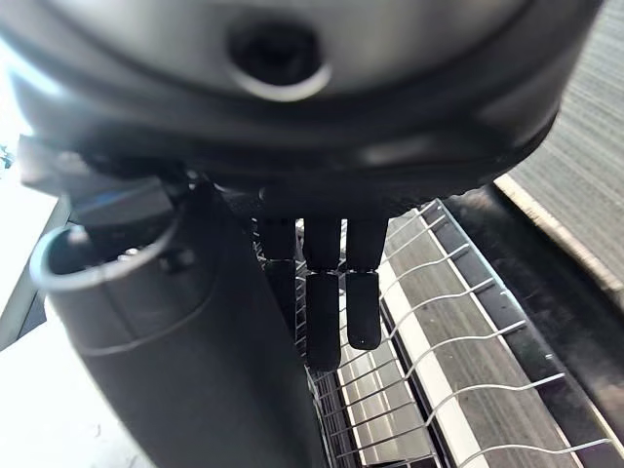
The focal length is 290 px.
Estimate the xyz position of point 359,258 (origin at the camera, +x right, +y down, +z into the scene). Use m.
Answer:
(0.023, 0.007, 0.138)

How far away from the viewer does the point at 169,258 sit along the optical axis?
0.053m

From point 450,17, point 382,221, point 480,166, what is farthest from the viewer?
point 382,221

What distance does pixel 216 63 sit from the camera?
0.140 ft

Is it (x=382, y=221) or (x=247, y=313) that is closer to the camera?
(x=247, y=313)

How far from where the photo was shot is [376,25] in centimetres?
4.0

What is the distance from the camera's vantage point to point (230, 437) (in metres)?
0.065

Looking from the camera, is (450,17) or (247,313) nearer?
(450,17)

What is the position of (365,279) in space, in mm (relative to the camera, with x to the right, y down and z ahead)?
(26, 17, 141)

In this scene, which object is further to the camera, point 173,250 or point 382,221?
point 382,221

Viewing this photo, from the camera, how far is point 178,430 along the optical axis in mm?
61

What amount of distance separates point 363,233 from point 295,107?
87mm

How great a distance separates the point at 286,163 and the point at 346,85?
0.017 meters

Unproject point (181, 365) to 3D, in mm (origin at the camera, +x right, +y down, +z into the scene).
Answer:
(-25, 24, 57)

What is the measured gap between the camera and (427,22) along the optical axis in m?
0.040

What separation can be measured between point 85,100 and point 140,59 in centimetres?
1.2

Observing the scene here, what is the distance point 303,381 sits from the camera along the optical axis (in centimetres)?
8.2

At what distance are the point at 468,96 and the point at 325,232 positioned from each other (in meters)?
0.087

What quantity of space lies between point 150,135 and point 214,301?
0.032m

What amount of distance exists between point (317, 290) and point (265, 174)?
3.54 inches

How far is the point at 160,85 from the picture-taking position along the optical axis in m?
0.044

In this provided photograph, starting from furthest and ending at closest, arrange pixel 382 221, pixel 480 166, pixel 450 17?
pixel 382 221 > pixel 480 166 > pixel 450 17

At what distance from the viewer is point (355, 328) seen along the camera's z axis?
13.9 cm
